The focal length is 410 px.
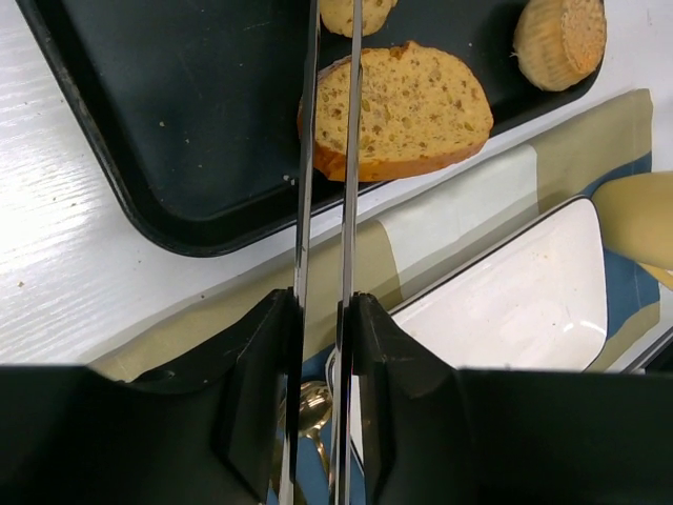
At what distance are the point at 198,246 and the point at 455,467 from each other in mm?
182

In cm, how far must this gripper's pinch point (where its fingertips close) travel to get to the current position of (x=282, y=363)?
4.8

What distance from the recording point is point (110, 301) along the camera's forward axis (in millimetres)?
200

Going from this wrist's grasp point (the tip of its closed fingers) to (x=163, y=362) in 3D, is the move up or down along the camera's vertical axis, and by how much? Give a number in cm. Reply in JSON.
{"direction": "down", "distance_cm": 3.6}

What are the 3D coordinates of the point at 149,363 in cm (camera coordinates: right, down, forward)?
(-9.2, 5.3, 20.3)

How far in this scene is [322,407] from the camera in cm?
24.3

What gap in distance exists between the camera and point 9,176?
17.4 centimetres

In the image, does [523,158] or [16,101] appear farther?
[523,158]

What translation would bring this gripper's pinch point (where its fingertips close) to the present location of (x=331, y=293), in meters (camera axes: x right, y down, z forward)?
(0.003, 0.005, 0.095)

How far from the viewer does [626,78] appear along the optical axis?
1.154ft

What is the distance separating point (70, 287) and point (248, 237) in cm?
8.5

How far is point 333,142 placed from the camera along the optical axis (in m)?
0.202

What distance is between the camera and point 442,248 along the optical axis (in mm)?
277

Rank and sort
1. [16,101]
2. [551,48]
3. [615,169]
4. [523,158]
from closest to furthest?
[16,101] < [551,48] < [523,158] < [615,169]

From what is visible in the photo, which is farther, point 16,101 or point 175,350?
point 175,350

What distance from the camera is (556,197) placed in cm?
32.6

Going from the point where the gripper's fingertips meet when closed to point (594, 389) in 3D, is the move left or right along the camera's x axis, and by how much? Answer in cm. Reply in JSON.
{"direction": "right", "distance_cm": 2.7}

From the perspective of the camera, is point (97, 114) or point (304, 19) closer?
point (97, 114)

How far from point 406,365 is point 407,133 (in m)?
0.159

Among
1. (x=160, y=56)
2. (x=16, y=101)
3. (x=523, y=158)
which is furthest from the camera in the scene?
(x=523, y=158)

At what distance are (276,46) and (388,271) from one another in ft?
0.468

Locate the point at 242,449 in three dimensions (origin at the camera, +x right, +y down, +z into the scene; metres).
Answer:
(-0.015, 0.031, 0.066)

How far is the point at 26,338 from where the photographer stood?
0.613 feet

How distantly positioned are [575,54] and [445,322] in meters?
0.196

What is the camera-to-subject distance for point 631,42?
346mm

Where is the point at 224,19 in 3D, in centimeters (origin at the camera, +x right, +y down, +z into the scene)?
(-5.5, -11.6, 20.0)

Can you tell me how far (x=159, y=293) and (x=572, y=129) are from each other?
31.5cm
